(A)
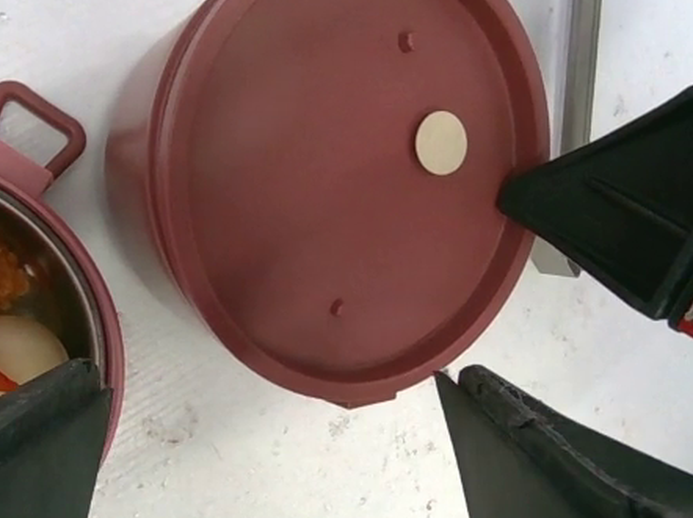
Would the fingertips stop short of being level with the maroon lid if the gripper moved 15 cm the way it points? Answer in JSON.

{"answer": false}

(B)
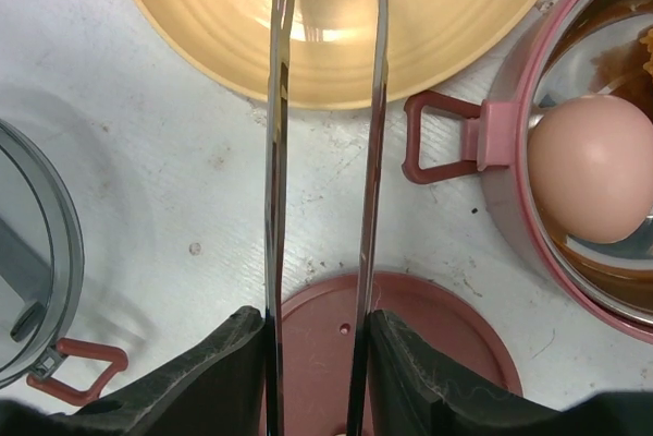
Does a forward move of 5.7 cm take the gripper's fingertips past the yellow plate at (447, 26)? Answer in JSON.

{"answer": false}

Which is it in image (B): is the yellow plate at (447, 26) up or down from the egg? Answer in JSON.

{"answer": "up"}

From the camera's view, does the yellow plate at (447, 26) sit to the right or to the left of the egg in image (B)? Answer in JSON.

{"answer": "left"}

